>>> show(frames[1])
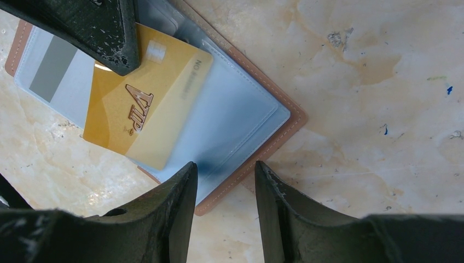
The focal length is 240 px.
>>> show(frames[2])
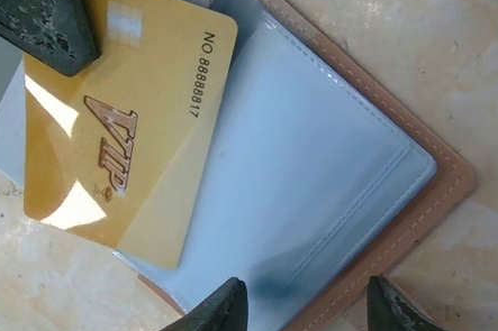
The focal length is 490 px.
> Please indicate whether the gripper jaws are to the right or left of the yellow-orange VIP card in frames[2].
right
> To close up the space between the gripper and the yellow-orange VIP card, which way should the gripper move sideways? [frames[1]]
left
